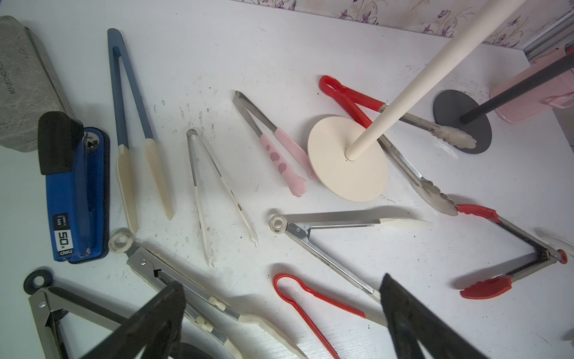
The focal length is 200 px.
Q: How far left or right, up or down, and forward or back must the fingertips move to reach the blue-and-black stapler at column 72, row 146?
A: Left: 22.6 centimetres; up: 1.8 centimetres; forward: 14.3 centimetres
